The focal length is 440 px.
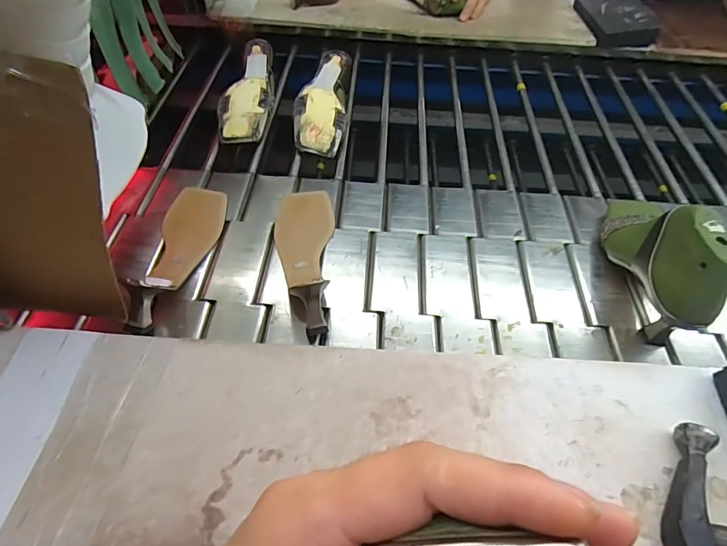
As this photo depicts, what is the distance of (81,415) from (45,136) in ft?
0.72

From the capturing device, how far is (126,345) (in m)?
0.40

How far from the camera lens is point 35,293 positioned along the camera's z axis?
1.285 ft

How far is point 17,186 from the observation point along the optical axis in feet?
1.09

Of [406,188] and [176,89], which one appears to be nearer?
[406,188]

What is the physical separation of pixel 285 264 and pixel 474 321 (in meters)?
0.23

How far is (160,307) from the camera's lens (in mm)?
493

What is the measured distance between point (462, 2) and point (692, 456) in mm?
857

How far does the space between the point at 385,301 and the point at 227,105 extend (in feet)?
1.34

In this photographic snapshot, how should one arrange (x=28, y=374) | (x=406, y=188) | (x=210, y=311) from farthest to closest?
1. (x=406, y=188)
2. (x=210, y=311)
3. (x=28, y=374)

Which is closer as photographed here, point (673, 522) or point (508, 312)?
point (673, 522)

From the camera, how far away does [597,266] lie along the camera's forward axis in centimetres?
56.5

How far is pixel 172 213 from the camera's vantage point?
0.57 m

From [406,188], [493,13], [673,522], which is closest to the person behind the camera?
[673,522]

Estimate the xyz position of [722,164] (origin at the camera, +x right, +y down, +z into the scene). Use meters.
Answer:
(0.590, -0.179, 0.721)

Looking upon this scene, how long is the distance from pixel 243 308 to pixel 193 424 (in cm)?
16.2

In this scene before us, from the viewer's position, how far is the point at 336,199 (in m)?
0.61

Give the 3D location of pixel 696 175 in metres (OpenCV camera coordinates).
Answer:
(0.528, -0.154, 0.695)

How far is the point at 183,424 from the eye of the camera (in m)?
0.36

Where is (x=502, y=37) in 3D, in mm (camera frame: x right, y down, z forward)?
(277, -470, 875)

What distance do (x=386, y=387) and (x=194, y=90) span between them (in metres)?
0.67

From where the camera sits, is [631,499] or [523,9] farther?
[523,9]

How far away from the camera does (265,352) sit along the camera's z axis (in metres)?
0.40
